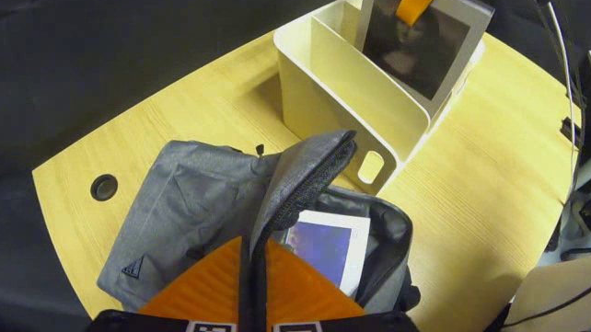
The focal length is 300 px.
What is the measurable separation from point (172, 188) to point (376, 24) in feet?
1.285

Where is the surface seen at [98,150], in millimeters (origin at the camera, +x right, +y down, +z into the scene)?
(-370, -22, 469)

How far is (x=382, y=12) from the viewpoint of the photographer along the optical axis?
314 mm

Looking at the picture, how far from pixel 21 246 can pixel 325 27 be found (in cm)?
75.4

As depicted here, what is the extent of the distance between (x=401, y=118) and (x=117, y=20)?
17.63 inches

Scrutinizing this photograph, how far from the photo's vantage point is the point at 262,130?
51.5 centimetres

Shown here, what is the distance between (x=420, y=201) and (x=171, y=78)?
21.02 inches

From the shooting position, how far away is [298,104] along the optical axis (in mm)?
426

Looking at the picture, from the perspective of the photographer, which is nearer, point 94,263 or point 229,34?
point 94,263

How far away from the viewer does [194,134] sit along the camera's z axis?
1.649 feet

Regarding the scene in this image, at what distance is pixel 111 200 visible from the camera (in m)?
0.427

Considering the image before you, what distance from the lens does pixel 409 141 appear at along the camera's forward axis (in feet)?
1.398

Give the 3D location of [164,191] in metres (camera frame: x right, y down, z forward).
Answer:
(-0.192, 0.049, 0.407)

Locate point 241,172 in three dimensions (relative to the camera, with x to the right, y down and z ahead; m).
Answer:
(-0.079, 0.012, 0.433)

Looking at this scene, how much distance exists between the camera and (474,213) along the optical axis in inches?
17.18

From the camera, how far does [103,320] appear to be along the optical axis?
63mm

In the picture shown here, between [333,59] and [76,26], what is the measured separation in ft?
1.258

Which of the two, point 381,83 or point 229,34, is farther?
point 229,34

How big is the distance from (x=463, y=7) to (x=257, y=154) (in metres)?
0.391

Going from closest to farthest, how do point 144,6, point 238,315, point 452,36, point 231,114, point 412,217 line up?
point 238,315 → point 452,36 → point 144,6 → point 412,217 → point 231,114

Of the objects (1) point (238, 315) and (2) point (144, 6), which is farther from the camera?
(2) point (144, 6)

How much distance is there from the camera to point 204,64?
0.569 meters

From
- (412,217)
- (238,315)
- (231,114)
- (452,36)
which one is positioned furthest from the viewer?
(231,114)
